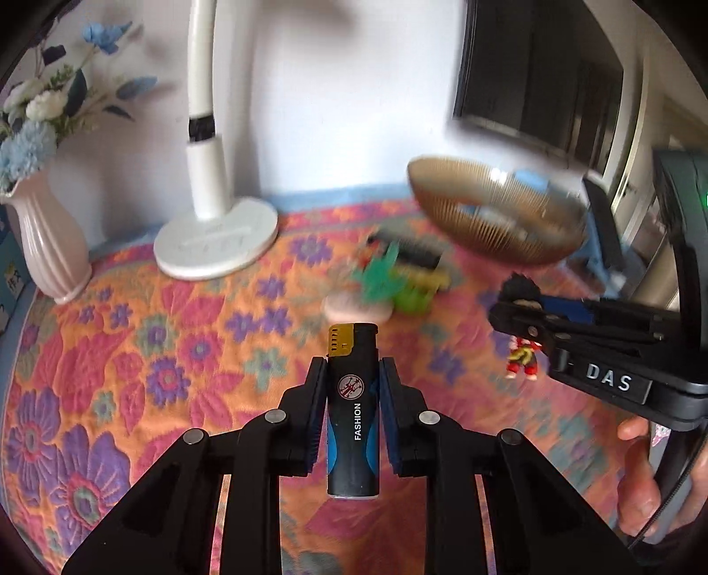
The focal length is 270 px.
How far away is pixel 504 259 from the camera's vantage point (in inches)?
10.41

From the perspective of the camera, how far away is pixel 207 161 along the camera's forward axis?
24.5cm

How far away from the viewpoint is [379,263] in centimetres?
22.9

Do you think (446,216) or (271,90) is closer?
(446,216)

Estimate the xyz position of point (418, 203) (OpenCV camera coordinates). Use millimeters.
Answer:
(82, -111, 308)

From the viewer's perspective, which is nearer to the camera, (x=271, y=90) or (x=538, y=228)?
(x=271, y=90)

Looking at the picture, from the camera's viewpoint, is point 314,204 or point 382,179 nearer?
point 314,204

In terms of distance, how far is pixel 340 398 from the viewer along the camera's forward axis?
0.103 meters

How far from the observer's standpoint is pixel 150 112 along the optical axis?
0.731 feet

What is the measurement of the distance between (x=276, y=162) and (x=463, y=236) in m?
0.291

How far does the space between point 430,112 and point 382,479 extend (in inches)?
21.00

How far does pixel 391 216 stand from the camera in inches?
13.98

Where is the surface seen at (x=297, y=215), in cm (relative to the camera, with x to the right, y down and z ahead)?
(-6.9, -10.4, 33.7)

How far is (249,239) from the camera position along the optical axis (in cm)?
27.1

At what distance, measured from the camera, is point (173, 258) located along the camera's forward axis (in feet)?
0.785

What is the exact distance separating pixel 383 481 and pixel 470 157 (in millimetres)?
611

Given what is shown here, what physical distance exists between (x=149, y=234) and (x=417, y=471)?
0.392 metres
